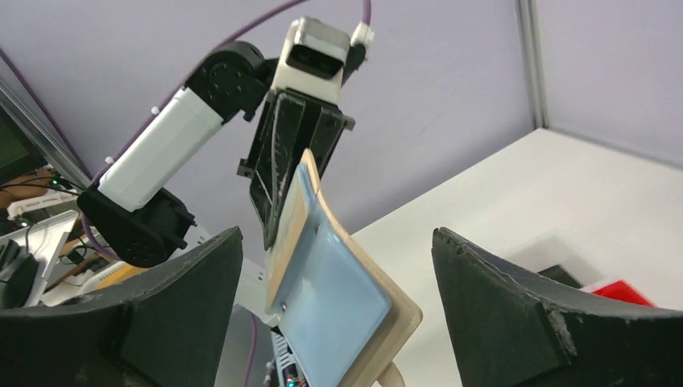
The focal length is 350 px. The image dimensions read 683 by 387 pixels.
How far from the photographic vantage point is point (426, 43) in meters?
0.774

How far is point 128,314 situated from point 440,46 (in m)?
0.846

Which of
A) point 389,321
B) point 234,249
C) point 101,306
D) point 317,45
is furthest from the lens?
point 317,45

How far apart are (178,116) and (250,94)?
8.4 centimetres

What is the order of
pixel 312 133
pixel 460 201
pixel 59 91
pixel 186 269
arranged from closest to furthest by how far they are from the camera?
pixel 186 269 < pixel 312 133 < pixel 59 91 < pixel 460 201

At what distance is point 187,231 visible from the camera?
1.601ft

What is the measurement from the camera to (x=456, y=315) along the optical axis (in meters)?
0.119

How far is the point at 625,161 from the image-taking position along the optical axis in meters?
0.708

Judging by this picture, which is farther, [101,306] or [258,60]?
[258,60]

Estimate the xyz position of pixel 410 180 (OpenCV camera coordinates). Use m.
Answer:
(0.185, -0.038, 0.915)

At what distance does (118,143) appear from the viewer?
2.231 ft

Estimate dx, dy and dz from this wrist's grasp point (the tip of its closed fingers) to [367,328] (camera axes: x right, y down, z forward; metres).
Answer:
(0.016, 0.050, 0.024)

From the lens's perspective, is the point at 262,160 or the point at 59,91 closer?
the point at 262,160

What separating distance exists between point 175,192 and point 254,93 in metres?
0.500

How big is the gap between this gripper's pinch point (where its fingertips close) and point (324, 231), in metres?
0.052

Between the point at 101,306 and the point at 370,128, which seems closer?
the point at 101,306

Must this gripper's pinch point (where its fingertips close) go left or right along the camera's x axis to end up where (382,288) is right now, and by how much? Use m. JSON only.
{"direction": "right", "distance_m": 0.022}

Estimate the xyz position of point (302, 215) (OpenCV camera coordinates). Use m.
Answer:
(-0.023, 0.013, 0.219)

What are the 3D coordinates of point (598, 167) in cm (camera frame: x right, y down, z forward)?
(54.2, -5.8, 72.4)

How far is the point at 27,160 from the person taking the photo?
0.522 meters

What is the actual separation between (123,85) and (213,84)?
0.414 m

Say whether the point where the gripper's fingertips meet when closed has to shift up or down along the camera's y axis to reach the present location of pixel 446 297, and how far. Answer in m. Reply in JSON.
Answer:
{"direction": "down", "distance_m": 0.022}

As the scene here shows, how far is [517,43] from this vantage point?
32.85 inches

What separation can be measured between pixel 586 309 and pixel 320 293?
158 mm

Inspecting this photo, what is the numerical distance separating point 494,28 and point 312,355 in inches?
33.51

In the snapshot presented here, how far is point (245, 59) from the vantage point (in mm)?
337

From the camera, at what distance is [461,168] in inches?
37.16
